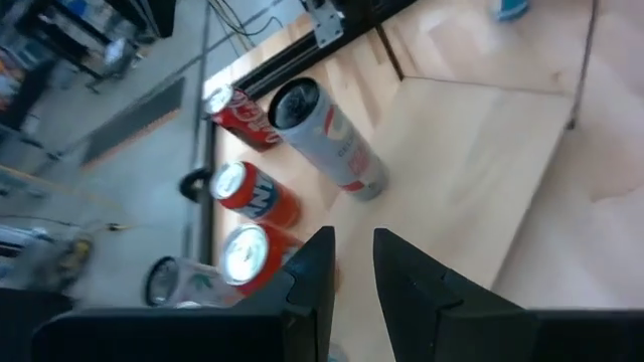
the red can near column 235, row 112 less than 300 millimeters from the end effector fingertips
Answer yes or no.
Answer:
no
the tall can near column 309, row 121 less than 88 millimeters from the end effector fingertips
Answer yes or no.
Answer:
no
